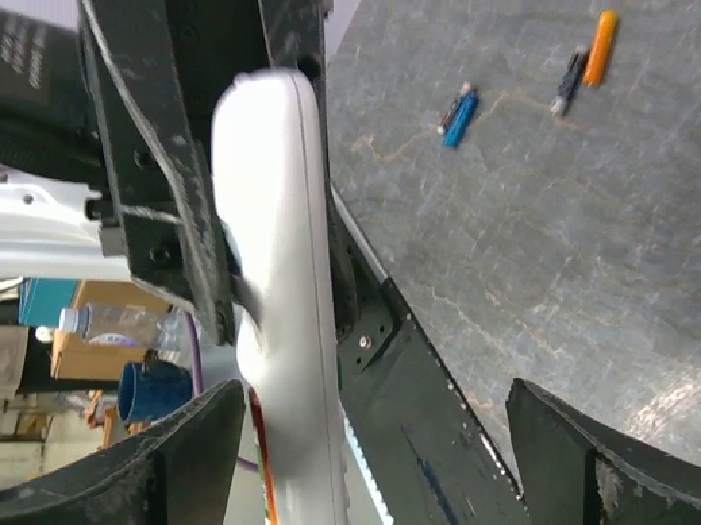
The axial distance from the jaws to the orange battery is two hundred forty-eight millimetres.
Relative to my fingers, the orange battery is on my right.
